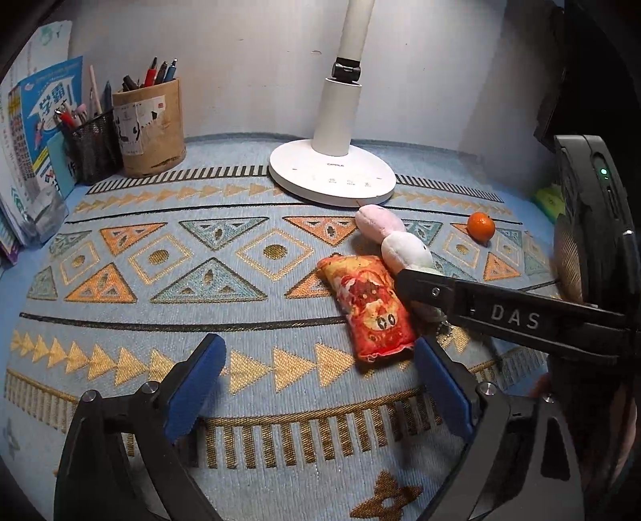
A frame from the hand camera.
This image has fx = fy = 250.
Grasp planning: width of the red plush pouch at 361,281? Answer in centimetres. ~4 centimetres
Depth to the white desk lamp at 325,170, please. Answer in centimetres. ~27 centimetres
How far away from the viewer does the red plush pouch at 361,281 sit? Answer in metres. ~0.16 metres
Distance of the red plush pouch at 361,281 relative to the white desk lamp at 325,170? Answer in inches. ~6 inches
